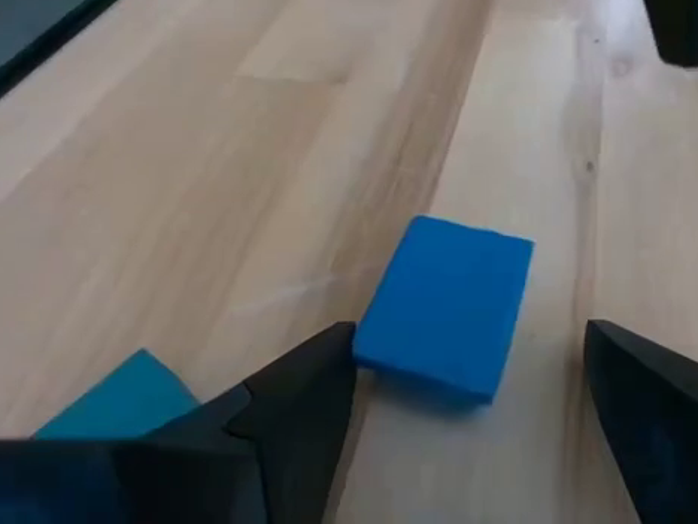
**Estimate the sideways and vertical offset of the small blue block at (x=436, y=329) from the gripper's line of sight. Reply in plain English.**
That's 0.8cm left and 0.8cm up.

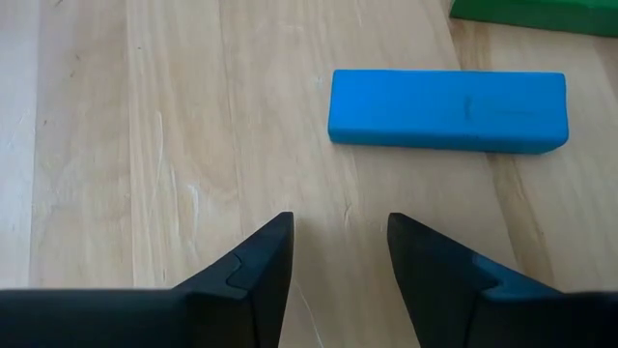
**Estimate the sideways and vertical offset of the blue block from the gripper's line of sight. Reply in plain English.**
That's 3.8cm right and 4.1cm up.

